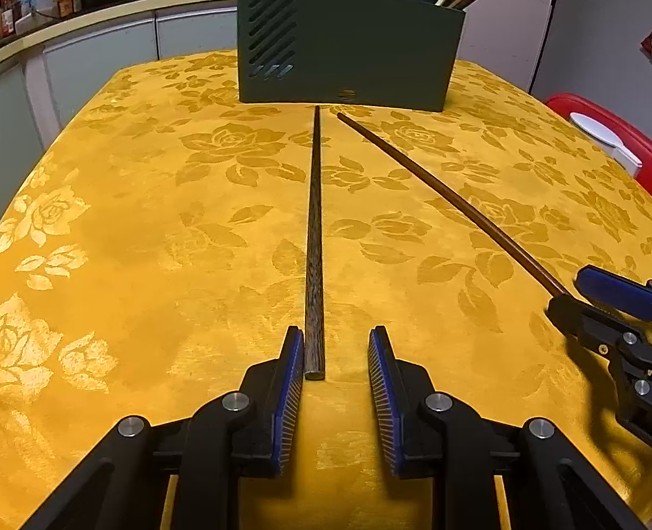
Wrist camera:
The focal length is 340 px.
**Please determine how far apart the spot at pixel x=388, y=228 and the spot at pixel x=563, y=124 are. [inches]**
16.1 in

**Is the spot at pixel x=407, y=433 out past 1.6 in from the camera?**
yep

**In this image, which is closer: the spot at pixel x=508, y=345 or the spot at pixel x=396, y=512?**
the spot at pixel x=396, y=512

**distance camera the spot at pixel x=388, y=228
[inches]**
7.2 in

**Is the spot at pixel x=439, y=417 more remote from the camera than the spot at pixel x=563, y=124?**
nope

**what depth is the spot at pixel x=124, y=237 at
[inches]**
6.5 in

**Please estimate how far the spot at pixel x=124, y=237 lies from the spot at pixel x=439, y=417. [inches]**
6.9 in

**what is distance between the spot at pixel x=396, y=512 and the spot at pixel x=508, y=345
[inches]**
3.4 in

